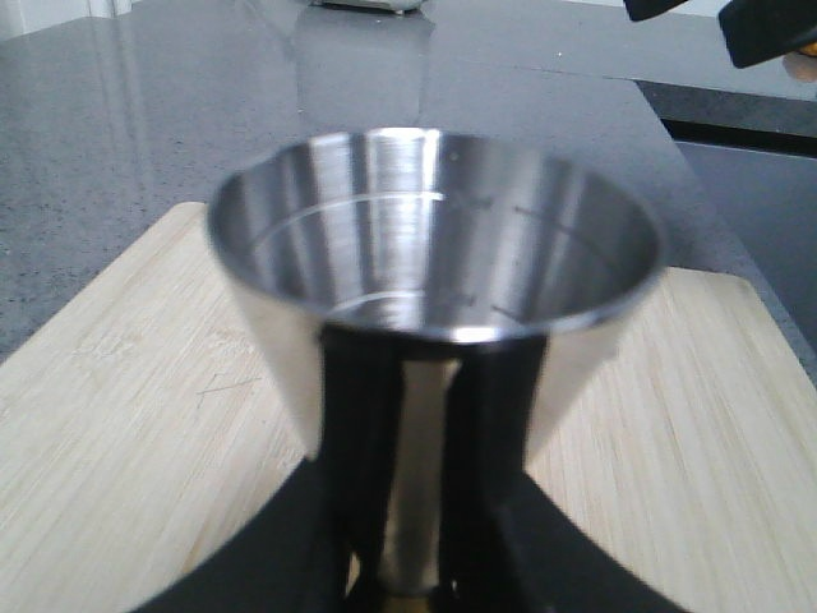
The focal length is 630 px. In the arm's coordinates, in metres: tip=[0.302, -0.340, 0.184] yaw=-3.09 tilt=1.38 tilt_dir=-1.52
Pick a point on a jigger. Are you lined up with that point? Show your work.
Jigger: at (435, 284)
Where the gripper would land, going straight down: (407, 459)
Error right in the image ≈ 0.003 m
Error up in the image ≈ -0.007 m, ignoring height (the point only appears above the landing spot because of the viewpoint)
Image right, in the arm's axes = (cos(yaw), sin(yaw)) = (cos(-3.09), sin(-3.09)) = (-0.999, -0.052)
Image up, in the arm's axes = (-sin(yaw), cos(yaw)) = (0.052, -0.999)
Move = error right · image right + error up · image up = 0.003 · (-0.999, -0.052) + (-0.007) · (0.052, -0.999) = (-0.003, 0.007) m
Target = tip + move = (0.302, -0.340) + (-0.003, 0.007) = (0.299, -0.333) m
Length of the move = √((-0.003)² + 0.007²) = 0.008 m
Lined up (within 0.02 m)? 0.008 < 0.02, so yes
